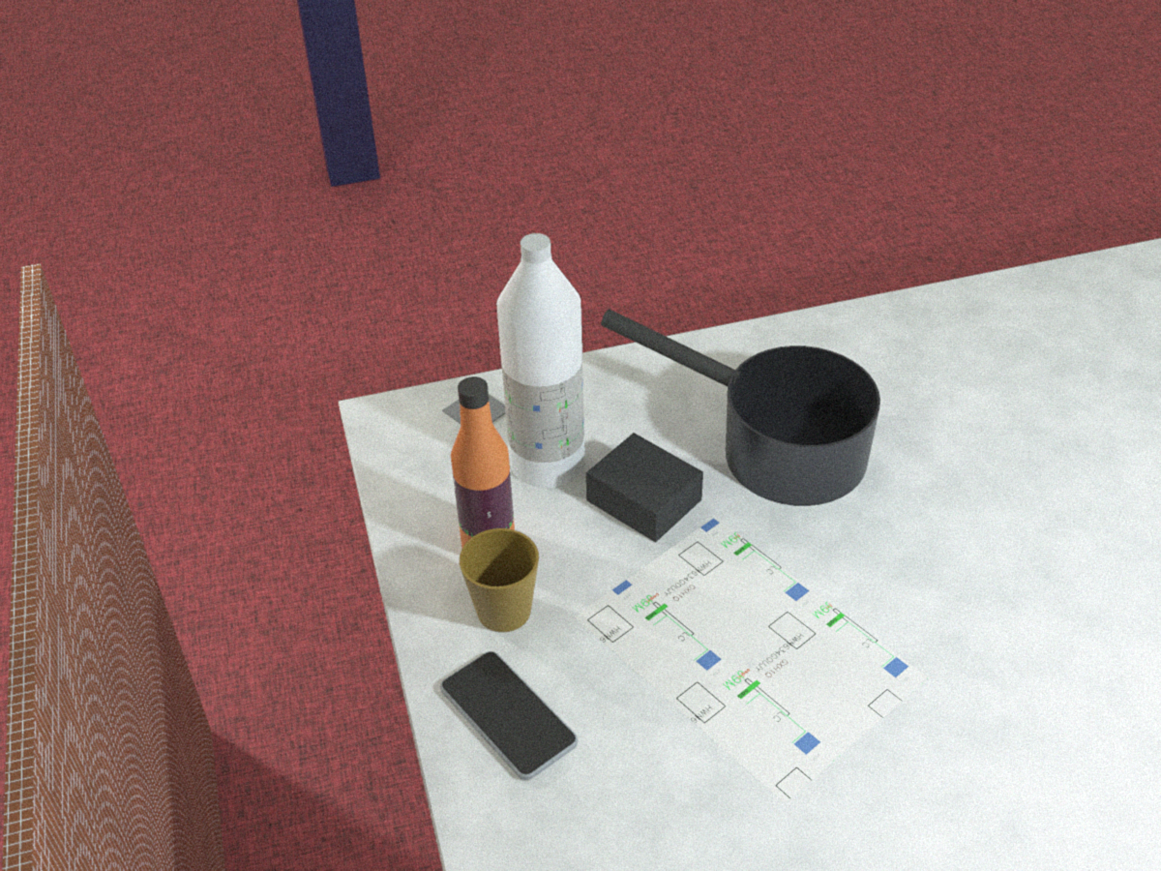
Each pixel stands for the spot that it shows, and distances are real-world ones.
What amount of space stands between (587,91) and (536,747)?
2389mm

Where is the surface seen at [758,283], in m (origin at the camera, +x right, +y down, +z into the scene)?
(0.367, -0.315, 2.817)

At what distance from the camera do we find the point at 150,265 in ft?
9.536

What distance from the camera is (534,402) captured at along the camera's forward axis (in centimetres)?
147.0

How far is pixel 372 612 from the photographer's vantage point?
2212mm

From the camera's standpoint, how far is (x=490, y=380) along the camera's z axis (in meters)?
1.696

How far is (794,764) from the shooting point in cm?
129.1

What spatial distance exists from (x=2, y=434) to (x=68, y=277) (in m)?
0.480

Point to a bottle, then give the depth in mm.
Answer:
(480, 465), 1381 mm

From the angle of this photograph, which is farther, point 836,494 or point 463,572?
point 836,494

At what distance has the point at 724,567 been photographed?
1468mm

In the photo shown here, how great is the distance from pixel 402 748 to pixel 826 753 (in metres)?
0.895

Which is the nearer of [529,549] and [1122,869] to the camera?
[1122,869]

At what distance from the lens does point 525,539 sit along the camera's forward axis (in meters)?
1.394

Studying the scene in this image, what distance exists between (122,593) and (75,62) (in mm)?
2466

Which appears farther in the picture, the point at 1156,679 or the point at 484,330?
the point at 484,330

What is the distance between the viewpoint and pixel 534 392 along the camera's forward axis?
1461 millimetres

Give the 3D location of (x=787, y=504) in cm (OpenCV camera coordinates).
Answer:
(23.2, 7.8, 153.3)
